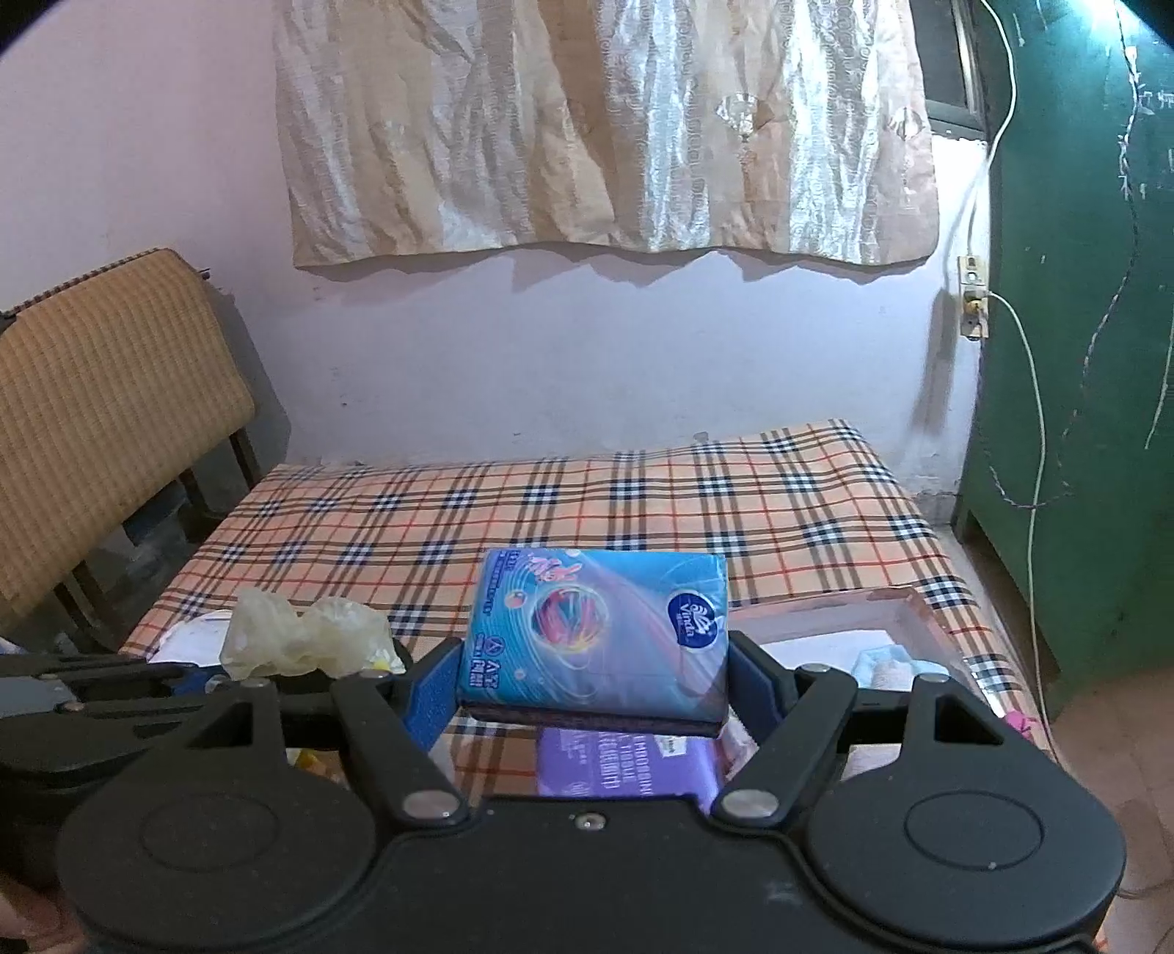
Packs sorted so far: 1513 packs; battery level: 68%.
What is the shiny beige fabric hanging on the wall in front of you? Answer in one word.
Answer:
Curtain
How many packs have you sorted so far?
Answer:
1513 packs
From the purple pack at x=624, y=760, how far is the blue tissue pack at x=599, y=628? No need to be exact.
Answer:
~17 centimetres
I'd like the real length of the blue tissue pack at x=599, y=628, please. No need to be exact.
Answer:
~6 centimetres
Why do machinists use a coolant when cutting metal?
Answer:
Coolant carries away heat and reduces friction, which helps the cutting tool last longer.
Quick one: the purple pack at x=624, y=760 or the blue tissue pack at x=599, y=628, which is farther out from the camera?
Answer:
the purple pack
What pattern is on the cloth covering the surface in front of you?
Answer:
A plaid pattern
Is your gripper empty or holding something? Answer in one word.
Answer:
Holding
